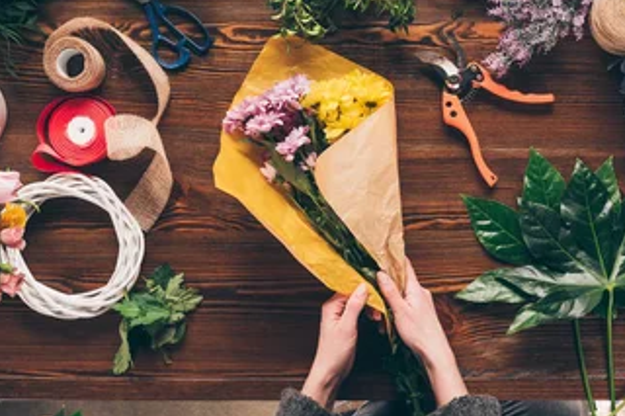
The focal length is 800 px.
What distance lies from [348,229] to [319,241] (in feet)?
0.19

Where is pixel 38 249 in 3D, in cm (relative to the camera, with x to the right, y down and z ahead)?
(-52, 8, 159)

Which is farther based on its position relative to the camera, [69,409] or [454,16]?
[69,409]

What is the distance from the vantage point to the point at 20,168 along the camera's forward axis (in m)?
1.59

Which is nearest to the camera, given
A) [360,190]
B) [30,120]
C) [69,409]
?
[360,190]

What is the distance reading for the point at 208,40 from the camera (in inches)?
61.2

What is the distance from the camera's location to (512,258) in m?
1.45

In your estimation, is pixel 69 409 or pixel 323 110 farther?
pixel 69 409

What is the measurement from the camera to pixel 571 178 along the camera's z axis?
1420 millimetres

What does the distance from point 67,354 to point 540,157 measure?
3.15 feet

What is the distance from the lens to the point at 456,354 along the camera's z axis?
1.48m

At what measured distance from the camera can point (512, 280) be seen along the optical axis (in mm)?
1431

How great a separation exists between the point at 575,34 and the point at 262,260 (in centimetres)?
72

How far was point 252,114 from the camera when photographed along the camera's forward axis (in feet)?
4.59

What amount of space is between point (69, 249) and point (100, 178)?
0.15 m

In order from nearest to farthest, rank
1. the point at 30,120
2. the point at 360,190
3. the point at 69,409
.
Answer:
the point at 360,190 → the point at 30,120 → the point at 69,409

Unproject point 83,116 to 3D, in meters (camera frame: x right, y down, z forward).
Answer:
(-0.43, -0.17, 1.56)

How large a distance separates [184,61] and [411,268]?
0.58 metres

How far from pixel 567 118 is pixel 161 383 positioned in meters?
0.92

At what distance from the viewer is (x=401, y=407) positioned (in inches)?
65.4

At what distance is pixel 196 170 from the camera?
5.11ft

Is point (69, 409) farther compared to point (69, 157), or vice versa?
point (69, 409)

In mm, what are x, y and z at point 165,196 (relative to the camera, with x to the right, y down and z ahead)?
(-272, -22, 1531)
